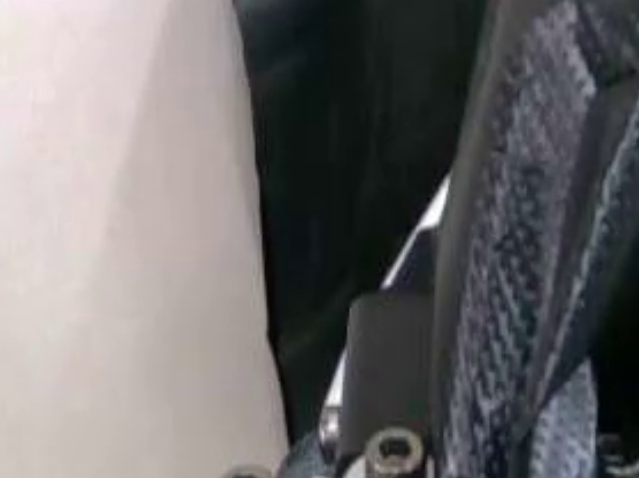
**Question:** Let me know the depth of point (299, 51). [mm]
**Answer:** 337 mm

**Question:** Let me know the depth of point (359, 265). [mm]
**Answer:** 388 mm

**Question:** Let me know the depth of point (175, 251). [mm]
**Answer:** 415 mm

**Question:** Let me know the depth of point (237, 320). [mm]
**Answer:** 436 mm

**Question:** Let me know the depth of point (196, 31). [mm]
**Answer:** 389 mm

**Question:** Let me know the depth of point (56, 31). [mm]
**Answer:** 369 mm

